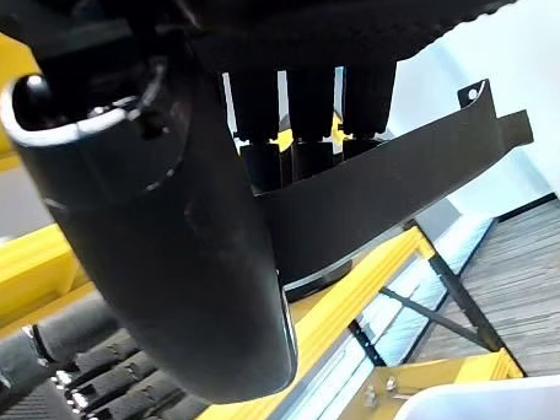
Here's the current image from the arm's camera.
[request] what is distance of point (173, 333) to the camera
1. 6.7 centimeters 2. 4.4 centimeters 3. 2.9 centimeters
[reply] 1
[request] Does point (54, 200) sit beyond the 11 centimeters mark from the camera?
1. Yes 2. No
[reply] 2
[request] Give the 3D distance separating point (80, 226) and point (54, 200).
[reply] 0.5 centimeters
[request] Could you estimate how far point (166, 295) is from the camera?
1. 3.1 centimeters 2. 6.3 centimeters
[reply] 2
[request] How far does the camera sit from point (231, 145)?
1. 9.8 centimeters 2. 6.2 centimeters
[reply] 2
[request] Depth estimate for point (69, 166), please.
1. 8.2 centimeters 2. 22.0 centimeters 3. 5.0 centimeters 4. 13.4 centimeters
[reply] 3
